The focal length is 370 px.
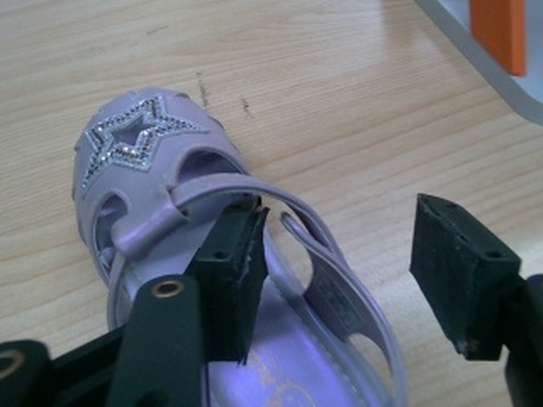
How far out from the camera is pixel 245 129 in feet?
0.640

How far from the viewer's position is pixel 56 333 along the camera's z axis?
0.512 feet

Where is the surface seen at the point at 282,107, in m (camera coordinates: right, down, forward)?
(0.006, -0.052, 0.199)

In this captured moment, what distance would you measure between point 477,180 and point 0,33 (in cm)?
32.1

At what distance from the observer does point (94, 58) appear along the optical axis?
24.2 cm

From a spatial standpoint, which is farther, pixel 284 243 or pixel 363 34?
pixel 363 34

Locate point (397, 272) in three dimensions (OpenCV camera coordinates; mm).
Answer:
(51, 28, 146)

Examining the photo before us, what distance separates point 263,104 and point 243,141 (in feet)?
0.088

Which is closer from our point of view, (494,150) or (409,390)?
(409,390)

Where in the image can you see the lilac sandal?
[163,255]

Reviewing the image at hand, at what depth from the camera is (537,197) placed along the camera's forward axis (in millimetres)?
152

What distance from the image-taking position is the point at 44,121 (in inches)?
8.65

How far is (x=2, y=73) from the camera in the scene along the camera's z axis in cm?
24.7

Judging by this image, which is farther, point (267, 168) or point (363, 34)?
point (363, 34)

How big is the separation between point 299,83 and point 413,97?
0.062 metres

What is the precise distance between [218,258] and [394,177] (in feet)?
0.388

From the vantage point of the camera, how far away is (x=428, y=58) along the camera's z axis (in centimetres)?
20.2

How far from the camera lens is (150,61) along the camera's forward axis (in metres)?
0.233
